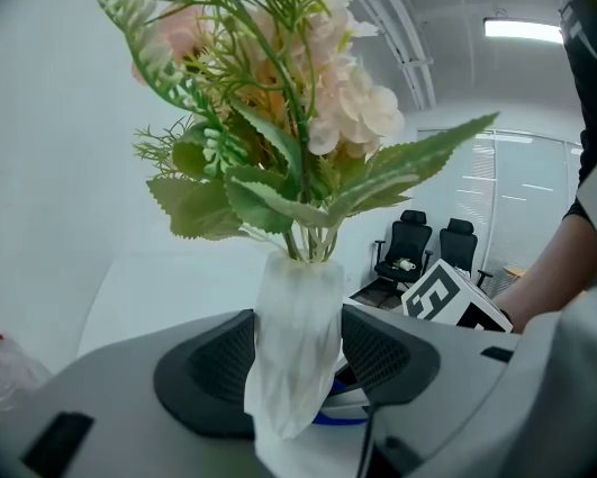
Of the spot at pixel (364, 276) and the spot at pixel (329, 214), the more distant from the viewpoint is the spot at pixel (364, 276).
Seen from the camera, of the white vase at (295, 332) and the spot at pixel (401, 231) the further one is the spot at pixel (401, 231).
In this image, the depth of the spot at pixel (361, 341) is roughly 0.077m.
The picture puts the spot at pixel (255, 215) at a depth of 0.075m.
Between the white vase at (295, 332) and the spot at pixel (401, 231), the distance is 2.100m.
